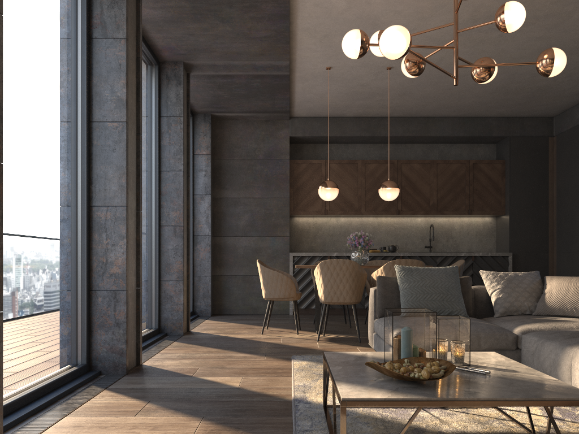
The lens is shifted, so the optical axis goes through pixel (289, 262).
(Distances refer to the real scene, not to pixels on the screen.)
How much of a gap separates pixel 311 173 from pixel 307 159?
46cm

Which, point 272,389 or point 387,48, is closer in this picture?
point 387,48

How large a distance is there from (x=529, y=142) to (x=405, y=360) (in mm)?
6759

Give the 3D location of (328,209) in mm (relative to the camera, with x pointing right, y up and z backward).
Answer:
(618, 831, -7850)

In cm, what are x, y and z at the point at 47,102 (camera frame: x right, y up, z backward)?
(-146, 97, -302)

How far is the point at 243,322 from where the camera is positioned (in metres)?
6.63

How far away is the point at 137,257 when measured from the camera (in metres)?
3.89

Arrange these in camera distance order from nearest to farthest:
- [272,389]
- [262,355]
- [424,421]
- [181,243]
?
[424,421] → [272,389] → [262,355] → [181,243]

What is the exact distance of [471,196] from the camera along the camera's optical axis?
7851 mm

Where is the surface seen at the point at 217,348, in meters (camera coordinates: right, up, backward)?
(-0.67, -0.80, -4.66)

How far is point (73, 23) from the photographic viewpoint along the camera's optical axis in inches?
133

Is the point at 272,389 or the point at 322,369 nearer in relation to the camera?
the point at 272,389

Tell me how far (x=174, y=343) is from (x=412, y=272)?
2.43 meters

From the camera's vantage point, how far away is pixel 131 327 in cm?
377

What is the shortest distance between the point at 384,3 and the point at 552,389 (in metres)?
3.67

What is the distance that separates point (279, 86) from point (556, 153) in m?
4.46

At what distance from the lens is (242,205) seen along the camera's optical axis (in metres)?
7.71

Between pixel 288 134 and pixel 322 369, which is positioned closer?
pixel 322 369

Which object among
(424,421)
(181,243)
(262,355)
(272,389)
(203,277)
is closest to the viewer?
(424,421)

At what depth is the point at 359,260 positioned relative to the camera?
5663 mm

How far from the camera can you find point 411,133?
7.71 metres

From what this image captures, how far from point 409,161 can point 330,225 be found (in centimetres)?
160

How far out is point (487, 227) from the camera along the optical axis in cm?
820
